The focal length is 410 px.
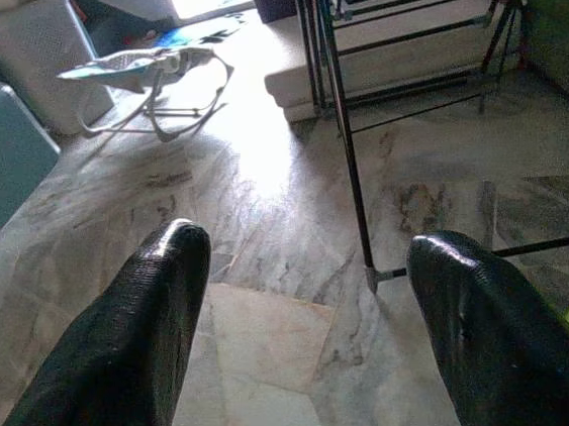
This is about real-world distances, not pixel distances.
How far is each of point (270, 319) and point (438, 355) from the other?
2.966 feet

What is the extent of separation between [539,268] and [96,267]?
1183 mm

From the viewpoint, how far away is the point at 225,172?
1.462 m

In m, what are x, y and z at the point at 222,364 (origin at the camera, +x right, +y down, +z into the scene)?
(-0.137, 0.339, 0.902)

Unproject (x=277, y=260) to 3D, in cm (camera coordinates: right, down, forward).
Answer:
(-1.9, 12.9, 109.5)

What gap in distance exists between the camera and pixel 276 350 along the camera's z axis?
90.0 centimetres

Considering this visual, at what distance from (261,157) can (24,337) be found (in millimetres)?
904

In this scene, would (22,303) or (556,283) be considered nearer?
(556,283)

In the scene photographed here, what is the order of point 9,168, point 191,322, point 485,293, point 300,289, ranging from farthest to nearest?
point 300,289
point 9,168
point 191,322
point 485,293

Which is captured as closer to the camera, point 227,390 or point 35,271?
point 227,390

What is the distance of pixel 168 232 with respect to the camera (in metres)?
0.092

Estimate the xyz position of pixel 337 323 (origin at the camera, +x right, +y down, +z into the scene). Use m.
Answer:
(0.119, 0.251, 0.919)

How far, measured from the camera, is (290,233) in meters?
1.165

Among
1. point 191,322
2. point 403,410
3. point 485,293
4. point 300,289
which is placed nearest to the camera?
point 485,293

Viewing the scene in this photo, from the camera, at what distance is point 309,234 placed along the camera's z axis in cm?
114.6

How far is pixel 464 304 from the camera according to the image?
0.075 meters

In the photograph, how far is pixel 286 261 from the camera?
1.088 metres

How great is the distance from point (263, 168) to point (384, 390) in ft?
2.812

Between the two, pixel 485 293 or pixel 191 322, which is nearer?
pixel 485 293

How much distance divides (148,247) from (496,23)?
62.74 inches

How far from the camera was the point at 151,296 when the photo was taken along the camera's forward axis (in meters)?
0.066

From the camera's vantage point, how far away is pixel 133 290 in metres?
0.067

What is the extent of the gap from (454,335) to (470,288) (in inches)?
0.49
